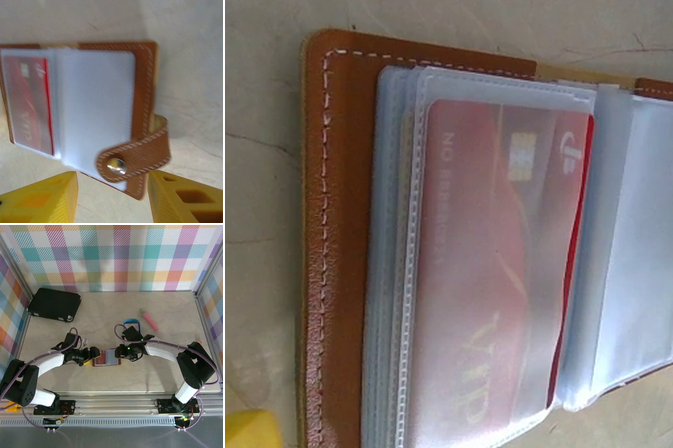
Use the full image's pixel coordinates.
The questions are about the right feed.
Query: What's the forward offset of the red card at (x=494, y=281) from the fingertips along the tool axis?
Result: 0.036 meters
